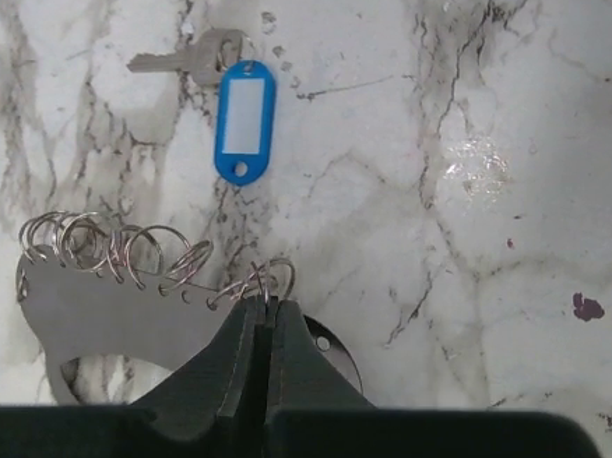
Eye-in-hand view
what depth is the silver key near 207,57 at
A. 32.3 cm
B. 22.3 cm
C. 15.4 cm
B
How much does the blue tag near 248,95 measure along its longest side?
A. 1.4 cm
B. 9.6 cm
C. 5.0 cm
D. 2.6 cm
C
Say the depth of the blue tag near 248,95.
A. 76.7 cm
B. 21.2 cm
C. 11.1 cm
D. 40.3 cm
B
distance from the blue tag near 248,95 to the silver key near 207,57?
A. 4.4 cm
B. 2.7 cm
B
